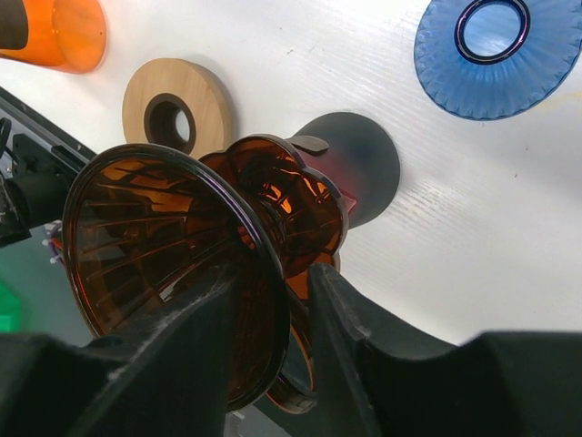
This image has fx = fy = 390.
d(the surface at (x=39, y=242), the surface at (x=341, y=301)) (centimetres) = 59
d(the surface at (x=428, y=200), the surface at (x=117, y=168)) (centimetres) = 23
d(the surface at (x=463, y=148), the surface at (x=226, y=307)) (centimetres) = 23
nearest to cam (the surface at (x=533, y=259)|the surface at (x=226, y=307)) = surface at (x=226, y=307)
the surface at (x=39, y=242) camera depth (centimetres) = 55
